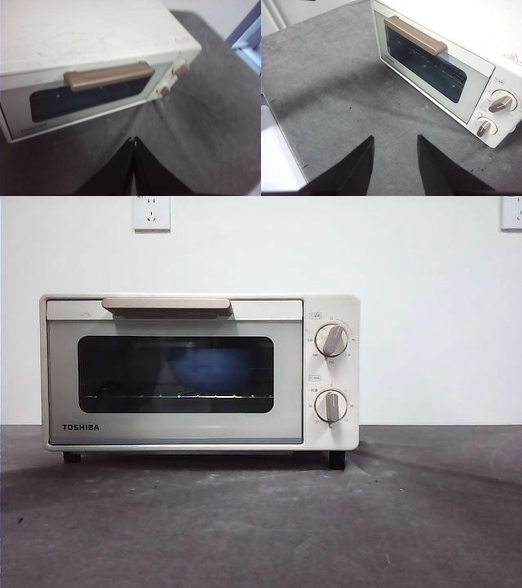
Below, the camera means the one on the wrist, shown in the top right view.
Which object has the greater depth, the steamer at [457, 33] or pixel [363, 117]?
Pixel [363, 117].

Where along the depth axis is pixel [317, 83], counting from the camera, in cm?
Roughly 52 cm.

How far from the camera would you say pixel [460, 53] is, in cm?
Roughly 28 cm from the viewpoint.

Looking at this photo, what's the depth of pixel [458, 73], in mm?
It's about 315 mm away.

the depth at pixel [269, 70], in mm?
Roughly 569 mm from the viewpoint.

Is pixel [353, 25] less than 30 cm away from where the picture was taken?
No

